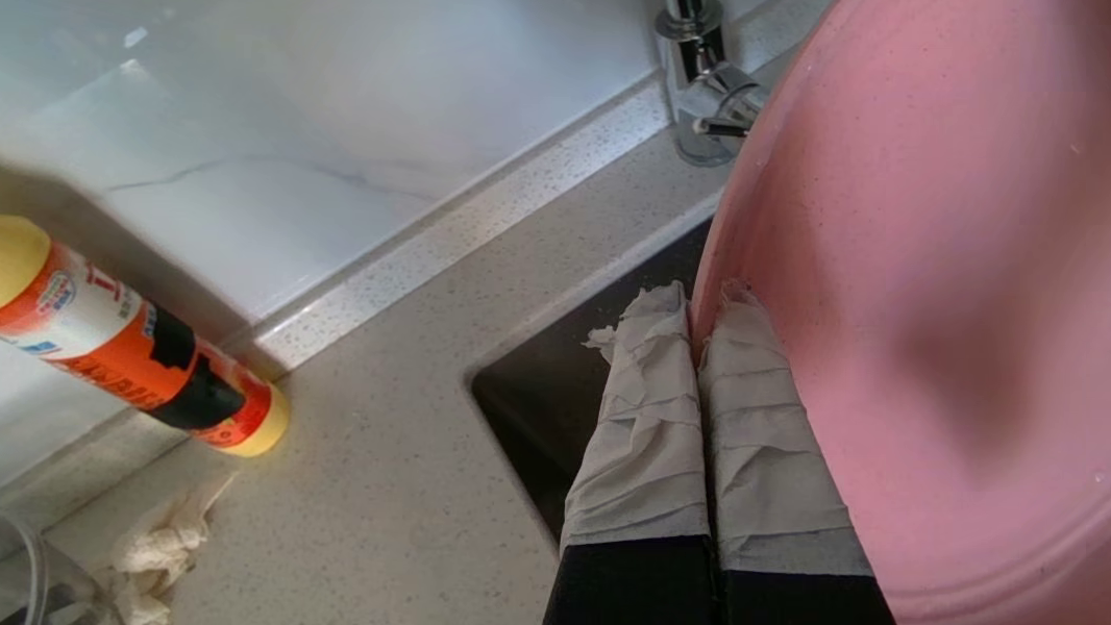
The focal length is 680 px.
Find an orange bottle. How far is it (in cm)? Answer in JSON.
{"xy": [32, 293], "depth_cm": 33.5}
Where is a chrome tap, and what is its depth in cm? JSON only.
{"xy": [718, 97], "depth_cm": 46.4}
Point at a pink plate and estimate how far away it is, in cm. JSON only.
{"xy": [996, 230], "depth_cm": 16.4}
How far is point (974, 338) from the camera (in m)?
0.173
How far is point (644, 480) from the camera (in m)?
0.090
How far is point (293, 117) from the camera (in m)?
0.417
